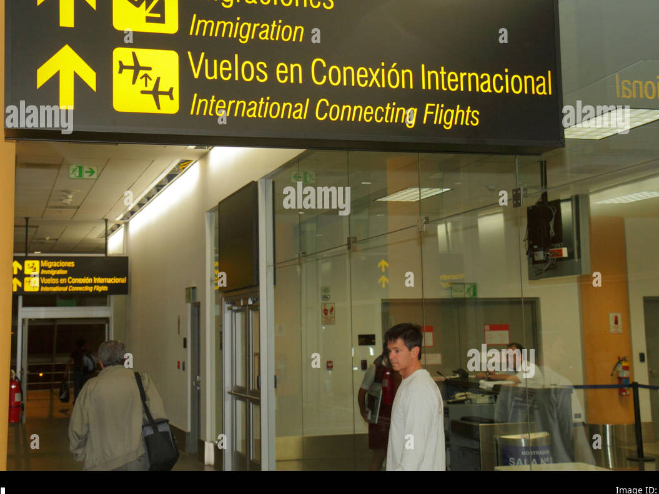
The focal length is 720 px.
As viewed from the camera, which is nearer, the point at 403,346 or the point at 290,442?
the point at 403,346

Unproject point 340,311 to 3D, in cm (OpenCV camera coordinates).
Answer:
(10, 59, 658)

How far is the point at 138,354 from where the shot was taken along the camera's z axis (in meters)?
15.9

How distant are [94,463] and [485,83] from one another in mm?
3174

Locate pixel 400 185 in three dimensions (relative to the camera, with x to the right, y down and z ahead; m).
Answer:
(0.55, -0.48, 5.61)

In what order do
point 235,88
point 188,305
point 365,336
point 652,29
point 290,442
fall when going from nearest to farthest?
point 235,88 < point 652,29 < point 365,336 < point 290,442 < point 188,305

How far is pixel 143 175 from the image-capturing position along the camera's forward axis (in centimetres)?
1225

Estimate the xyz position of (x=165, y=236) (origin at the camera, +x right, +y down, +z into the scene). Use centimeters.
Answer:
(-313, -20, 1370)

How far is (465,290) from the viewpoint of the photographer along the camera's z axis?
15.8 feet

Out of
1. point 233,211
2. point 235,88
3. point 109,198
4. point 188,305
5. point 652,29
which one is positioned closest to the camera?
point 235,88

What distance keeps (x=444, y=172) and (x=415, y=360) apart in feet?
5.70

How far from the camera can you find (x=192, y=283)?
1165 cm

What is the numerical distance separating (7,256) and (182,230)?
9852mm

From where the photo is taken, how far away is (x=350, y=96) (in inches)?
112

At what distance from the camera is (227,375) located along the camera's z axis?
9745mm

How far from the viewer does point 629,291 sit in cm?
354

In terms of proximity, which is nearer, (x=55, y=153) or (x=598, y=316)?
(x=598, y=316)

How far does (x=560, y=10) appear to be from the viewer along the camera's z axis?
4.02 metres

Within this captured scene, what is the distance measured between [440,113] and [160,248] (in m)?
11.8

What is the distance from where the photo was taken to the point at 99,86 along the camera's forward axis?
2.61 metres

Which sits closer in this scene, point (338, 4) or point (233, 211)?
point (338, 4)

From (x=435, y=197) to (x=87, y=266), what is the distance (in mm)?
10803

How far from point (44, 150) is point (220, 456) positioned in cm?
481
